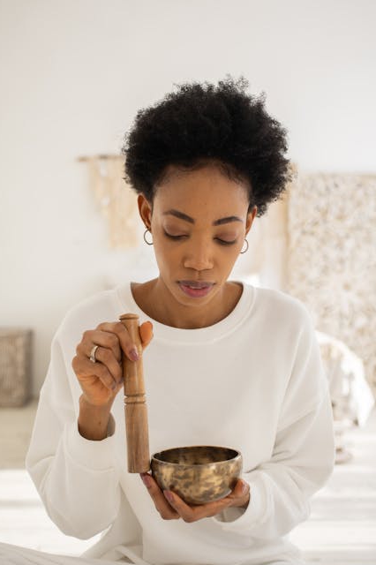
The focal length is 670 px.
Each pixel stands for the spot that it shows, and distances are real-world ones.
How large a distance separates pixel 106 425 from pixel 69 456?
90 millimetres

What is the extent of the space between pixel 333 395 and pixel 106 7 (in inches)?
143

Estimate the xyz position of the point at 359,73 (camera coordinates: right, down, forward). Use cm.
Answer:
(141, -172, 553)

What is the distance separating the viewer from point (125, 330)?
1083mm

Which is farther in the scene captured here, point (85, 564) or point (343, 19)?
point (343, 19)

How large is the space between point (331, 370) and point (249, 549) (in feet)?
8.34

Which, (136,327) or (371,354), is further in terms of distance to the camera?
(371,354)

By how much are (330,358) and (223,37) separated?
119 inches

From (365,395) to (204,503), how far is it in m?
2.92

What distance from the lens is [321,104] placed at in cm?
553

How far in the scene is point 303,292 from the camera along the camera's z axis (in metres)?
5.48

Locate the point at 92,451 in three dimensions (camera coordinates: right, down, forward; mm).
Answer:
(-169, 298, 1171)

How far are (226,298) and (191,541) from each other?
1.71ft

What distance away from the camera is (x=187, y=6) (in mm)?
5483

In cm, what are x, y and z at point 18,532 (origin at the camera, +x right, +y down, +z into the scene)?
(-67, 98, 260)

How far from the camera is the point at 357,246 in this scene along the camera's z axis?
548 cm

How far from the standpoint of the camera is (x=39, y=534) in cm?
259

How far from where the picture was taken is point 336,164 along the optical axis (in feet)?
18.2

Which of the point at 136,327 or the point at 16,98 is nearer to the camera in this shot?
the point at 136,327

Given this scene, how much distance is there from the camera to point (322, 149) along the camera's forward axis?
219 inches

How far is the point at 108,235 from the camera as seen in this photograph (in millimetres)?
5488
